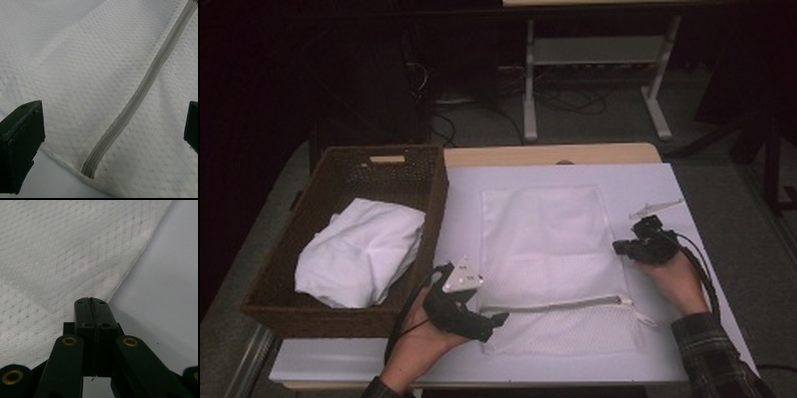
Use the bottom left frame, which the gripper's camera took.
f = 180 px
**Tell me how far into the scene the surface at column 123, row 381 sits, measured from the camera. Use m. Reply in plain English.**
The depth is 0.066 m.

**how far is it the surface at column 9, row 275 to the surface at column 123, row 381
Use m. Reply in plain English.**
Straight line: 0.121 m.

**what depth is the surface at column 108, row 210 at
Use m. Reply in plain English.**
About 0.164 m.

**Which of these is closer to the viewer: the surface at column 9, row 275 or the surface at column 137, row 335? Reply in plain English.**
Going with the surface at column 137, row 335.

